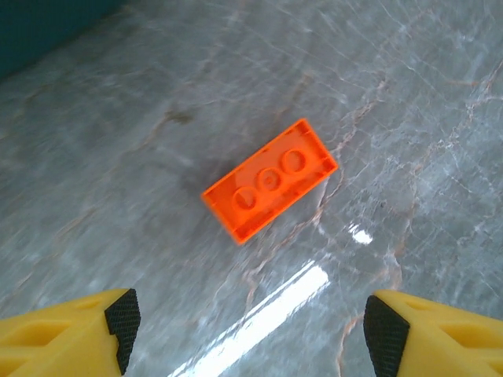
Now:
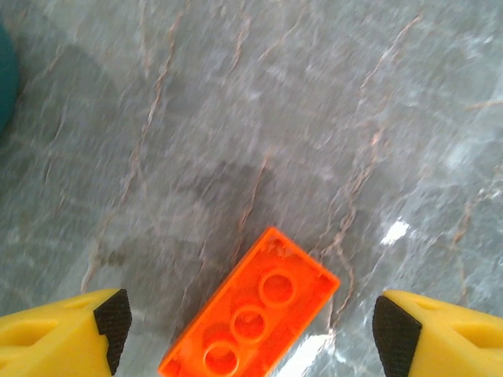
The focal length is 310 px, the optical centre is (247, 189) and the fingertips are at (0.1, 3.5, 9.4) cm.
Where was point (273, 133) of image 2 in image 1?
[314, 60]
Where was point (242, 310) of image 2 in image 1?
[268, 168]
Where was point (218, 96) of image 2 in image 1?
[283, 22]
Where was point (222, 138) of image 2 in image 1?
[277, 53]
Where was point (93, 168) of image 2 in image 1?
[180, 47]
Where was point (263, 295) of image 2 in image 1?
[284, 162]
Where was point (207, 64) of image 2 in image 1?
out of view
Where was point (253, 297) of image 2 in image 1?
[277, 162]
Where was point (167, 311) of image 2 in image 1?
[209, 166]
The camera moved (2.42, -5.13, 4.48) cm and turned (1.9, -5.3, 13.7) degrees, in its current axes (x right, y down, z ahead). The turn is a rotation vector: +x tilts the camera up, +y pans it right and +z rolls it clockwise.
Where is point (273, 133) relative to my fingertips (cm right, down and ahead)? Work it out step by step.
Same point in image 1: (314, 60)
Lens distortion: small
Without the rotation = (314, 60) rotated by (-1.9, 5.3, -13.7) degrees = (311, 54)
Disparity in y = 54 - 133 = -79 px
Pixels from centre = 54 - 189 = -135 px
Depth = (focal length · move down - pixels from centre · move ahead) / disparity = (310 · (-5.13) - (-135) · 4.48) / (-79) = (-1590.3 - (-604.8)) / (-79) = -985.5 / (-79) = 12.5 cm
Right of the camera = (x - centre x) · depth / focal length = (273 - 247) · 12.5 / 310 = 1.0 cm
Down from the camera = (y - centre y) · depth / focal length = (133 - 189) · 12.5 / 310 = -2.3 cm
From the fingertips = (right, down, depth) - fingertips = (1.0, -2.3, 12.5) - (0.1, 3.5, 9.4) = (0.9, -5.8, 3.1) cm
Between the fingers? no
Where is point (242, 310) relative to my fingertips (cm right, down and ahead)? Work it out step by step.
Same point in image 1: (268, 168)
Lens distortion: small
Without the rotation = (268, 168) rotated by (-1.9, 5.3, -13.7) degrees = (292, 170)
Disparity in y = 170 - 310 = -140 px
Pixels from centre = 170 - 189 = -19 px
Depth = (focal length · move down - pixels from centre · move ahead) / disparity = (310 · (-5.13) - (-19) · 4.48) / (-140) = (-1590.3 - (-85.12)) / (-140) = -1505.18 / (-140) = 10.8 cm
Right of the camera = (x - centre x) · depth / focal length = (242 - 247) · 10.8 / 310 = -0.2 cm
Down from the camera = (y - centre y) · depth / focal length = (310 - 189) · 10.8 / 310 = 4.2 cm
From the fingertips = (right, down, depth) - fingertips = (-0.2, 4.2, 10.8) - (0.1, 3.5, 9.4) = (-0.3, 0.7, 1.4) cm
Between the fingers? maybe
